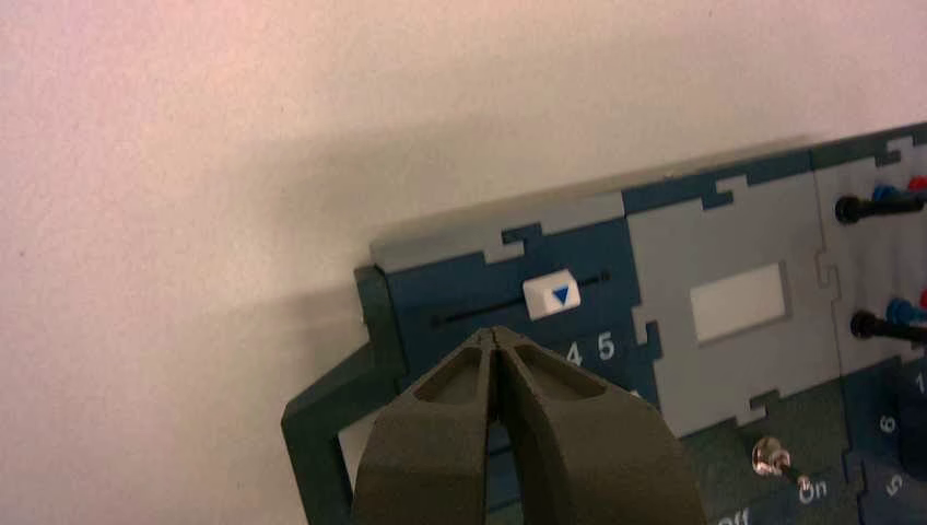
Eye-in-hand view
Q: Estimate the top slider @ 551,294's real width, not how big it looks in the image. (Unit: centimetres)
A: Approximately 2.0 cm.
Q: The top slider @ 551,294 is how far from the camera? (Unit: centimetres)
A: 17.1 cm.
